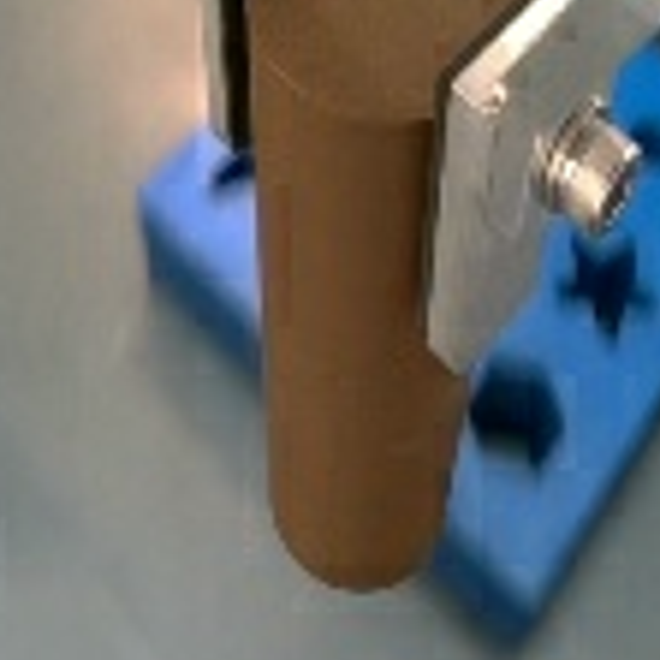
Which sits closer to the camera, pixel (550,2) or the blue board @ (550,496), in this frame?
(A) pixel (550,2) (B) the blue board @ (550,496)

(A) pixel (550,2)

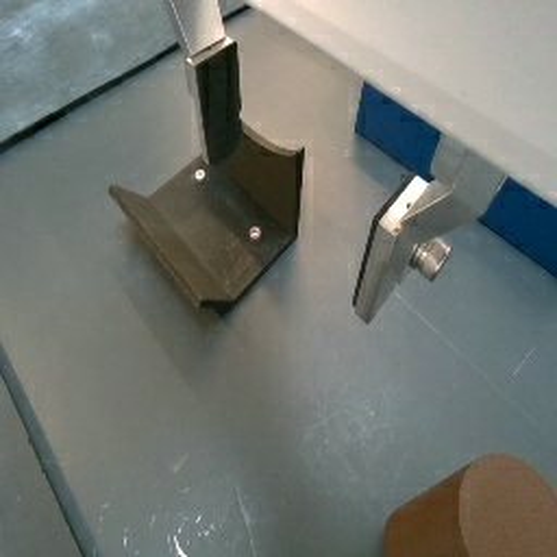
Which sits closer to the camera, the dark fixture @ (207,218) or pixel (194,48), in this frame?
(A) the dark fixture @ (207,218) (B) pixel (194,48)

(B) pixel (194,48)

